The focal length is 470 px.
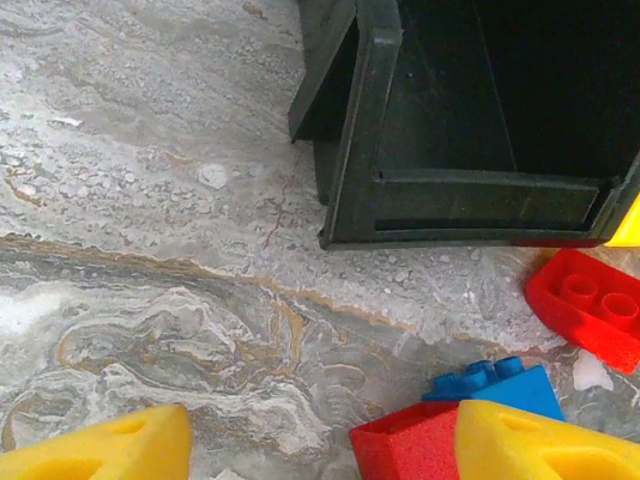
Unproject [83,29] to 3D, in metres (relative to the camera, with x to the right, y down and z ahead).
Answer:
(-0.090, -0.081, 0.179)

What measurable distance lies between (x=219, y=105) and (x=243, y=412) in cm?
11.6

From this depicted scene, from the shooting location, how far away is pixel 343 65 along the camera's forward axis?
141 mm

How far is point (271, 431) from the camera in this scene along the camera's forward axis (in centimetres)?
15.4

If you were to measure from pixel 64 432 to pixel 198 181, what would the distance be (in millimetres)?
93

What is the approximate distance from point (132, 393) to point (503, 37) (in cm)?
22.7

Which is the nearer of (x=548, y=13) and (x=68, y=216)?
(x=68, y=216)

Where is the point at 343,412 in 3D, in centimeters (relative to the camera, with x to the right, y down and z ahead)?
(0.8, 6.1, 16.4)

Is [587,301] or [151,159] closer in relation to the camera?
[151,159]

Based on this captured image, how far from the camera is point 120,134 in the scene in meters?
0.17

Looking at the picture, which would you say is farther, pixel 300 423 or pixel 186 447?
pixel 300 423

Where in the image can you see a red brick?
(416, 473)

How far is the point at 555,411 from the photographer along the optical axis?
0.15 metres

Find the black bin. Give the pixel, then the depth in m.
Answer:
[488,96], 0.233 m

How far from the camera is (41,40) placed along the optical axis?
0.17 meters

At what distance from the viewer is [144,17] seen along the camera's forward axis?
0.619ft

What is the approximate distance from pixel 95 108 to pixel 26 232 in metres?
0.05

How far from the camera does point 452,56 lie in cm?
23.4

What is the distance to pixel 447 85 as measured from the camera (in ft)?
0.74
